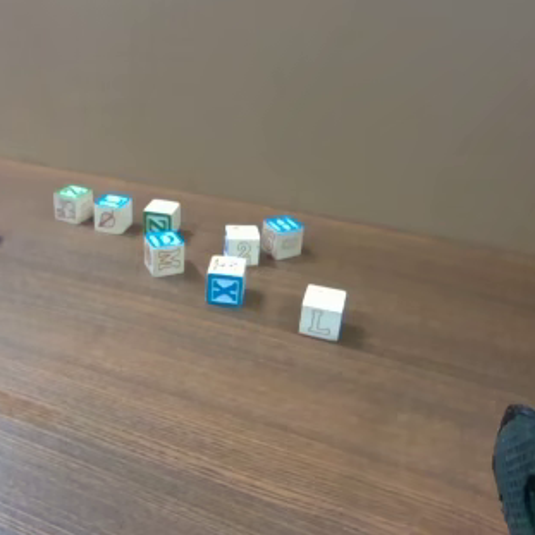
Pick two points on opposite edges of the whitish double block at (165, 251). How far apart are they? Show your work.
Actual span ~ 4.0 cm
Edges: (165, 231), (165, 276)
Span in the image = 276 - 231 = 45 px
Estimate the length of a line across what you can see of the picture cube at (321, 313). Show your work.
Actual span ~ 3.8 cm
Edges: (317, 336), (326, 287)
Span in the image = sqrt((326 - 317)**2 + (336 - 287)**2) = 50 px
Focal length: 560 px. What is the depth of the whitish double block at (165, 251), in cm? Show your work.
Distance from the camera = focal length * actual span / span in the image = 560 * 4.0 / 45 = 49.8 cm
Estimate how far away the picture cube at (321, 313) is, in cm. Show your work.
Distance from the camera = focal length * actual span / span in the image = 560 * 3.8 / 50 = 42.6 cm
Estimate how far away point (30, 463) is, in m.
0.309
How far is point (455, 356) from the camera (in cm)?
41.7
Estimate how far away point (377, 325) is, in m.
0.449
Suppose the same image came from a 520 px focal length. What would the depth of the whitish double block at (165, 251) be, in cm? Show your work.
Distance from the camera = focal length * actual span / span in the image = 520 * 4.0 / 45 = 46.2 cm
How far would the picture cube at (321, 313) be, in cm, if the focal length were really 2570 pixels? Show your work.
Distance from the camera = focal length * actual span / span in the image = 2570 * 3.8 / 50 = 195.3 cm
